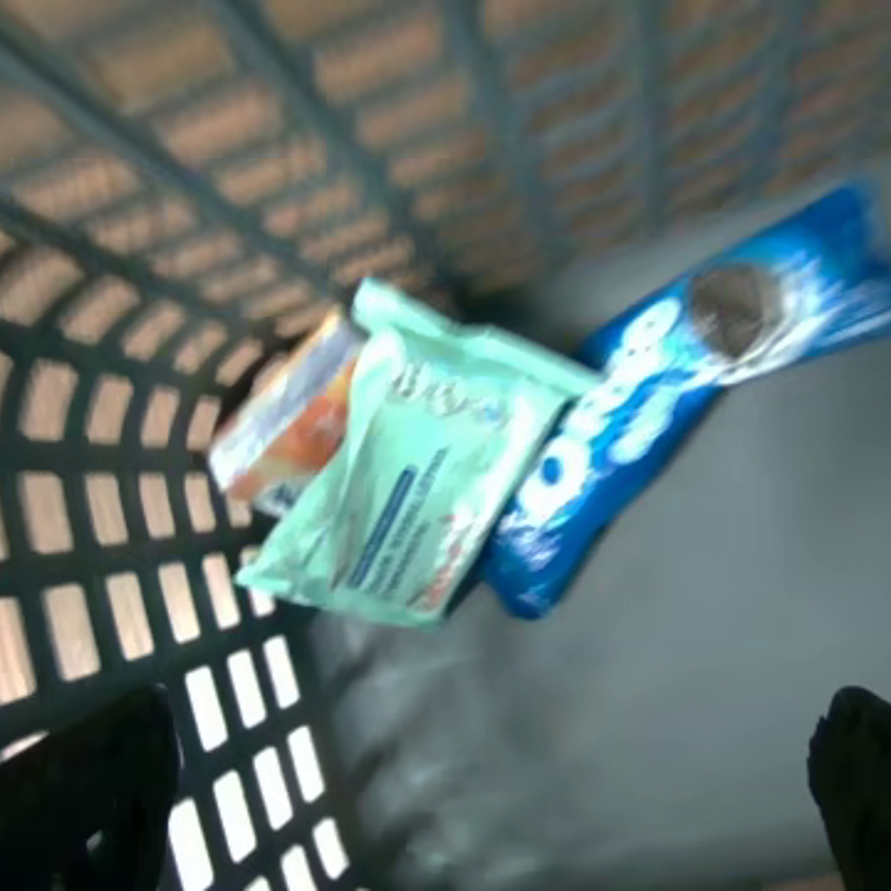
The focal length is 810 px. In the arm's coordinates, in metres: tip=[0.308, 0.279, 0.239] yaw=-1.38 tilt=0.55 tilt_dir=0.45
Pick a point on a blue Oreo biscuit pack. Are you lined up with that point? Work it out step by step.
Blue Oreo biscuit pack: pixel (795, 295)
Spot straight below the gripper: (574, 579)
Gap right in the image ≈ 0.075 m
Gap up in the image ≈ 0.100 m
Image right, in the arm's axes = (cos(yaw), sin(yaw)) = (cos(-1.38), sin(-1.38)) = (0.190, -0.982)
Image up, in the arm's axes = (-sin(yaw), cos(yaw)) = (0.982, 0.190)
Move = gap right × image right + gap up × image up = 0.075 × (0.190, -0.982) + 0.100 × (0.982, 0.190) = (0.112, -0.055) m
New position = tip + move = (0.308, 0.279) + (0.112, -0.055) = (0.420, 0.224) m
Distance to move = √(0.112² + (-0.055)²) = 0.125 m
Lined up (within 0.02 m)? 0.125 ≥ 0.02, so no
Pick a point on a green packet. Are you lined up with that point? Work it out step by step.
Green packet: pixel (461, 394)
Spot straight below the gripper: (574, 579)
Gap right in the image ≈ -0.035 m
Gap up in the image ≈ 0.063 m
Image right, in the arm's axes = (cos(yaw), sin(yaw)) = (cos(-1.38), sin(-1.38)) = (0.190, -0.982)
Image up, in the arm's axes = (-sin(yaw), cos(yaw)) = (0.982, 0.190)
Move = gap right × image right + gap up × image up = -0.035 × (0.190, -0.982) + 0.063 × (0.982, 0.190) = (0.055, 0.046) m
New position = tip + move = (0.308, 0.279) + (0.055, 0.046) = (0.363, 0.325) m
Distance to move = √(0.055² + 0.046²) = 0.072 m
Lined up (within 0.02 m)? 0.072 ≥ 0.02, so no
